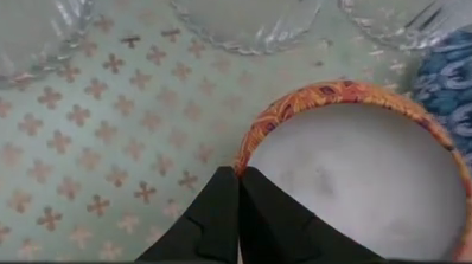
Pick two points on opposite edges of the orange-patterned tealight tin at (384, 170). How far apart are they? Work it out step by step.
Real span ~ 6.9 cm
Opposite edges: (272, 105), (471, 221)
Span in the image = sqrt((471 - 272)**2 + (221 - 105)**2) = 230 px
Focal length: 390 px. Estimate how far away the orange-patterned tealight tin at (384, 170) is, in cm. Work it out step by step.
Depth = focal length * real span / span in the image = 390 * 6.9 / 230 = 11.7 cm
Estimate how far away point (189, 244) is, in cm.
6.3
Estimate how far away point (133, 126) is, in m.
0.141
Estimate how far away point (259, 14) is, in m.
0.163
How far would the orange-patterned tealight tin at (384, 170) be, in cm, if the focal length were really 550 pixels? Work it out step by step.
Depth = focal length * real span / span in the image = 550 * 6.9 / 230 = 16.5 cm
